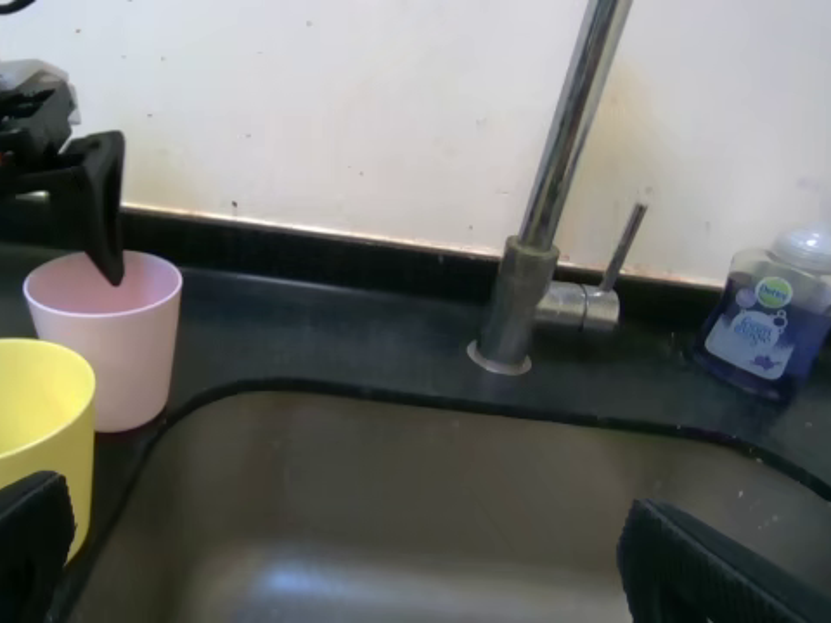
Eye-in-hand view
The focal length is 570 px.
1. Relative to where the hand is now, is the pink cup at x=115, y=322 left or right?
Left
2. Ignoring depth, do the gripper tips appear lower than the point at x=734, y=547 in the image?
No
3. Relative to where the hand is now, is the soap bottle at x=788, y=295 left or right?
Right
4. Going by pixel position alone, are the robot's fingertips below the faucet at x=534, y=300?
Yes
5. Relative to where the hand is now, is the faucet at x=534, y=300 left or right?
Right
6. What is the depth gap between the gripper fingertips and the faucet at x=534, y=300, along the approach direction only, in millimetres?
240 millimetres
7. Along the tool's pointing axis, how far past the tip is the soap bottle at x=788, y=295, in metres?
0.26 metres
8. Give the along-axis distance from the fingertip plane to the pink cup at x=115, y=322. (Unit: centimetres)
14 centimetres
